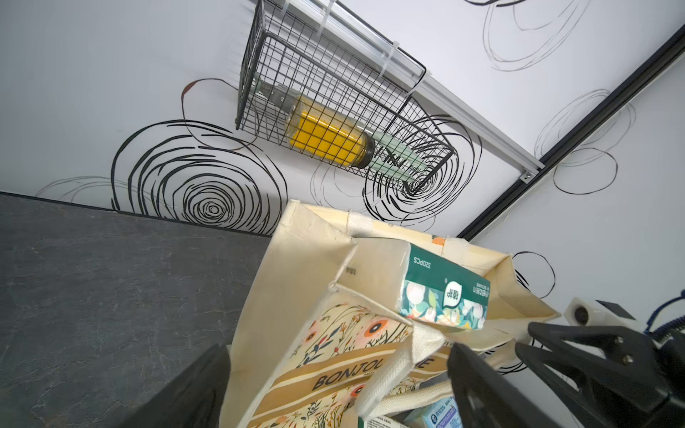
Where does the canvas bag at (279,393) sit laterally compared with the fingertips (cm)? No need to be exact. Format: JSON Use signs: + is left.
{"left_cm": 6}

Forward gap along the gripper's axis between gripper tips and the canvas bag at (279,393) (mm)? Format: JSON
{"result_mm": 77}

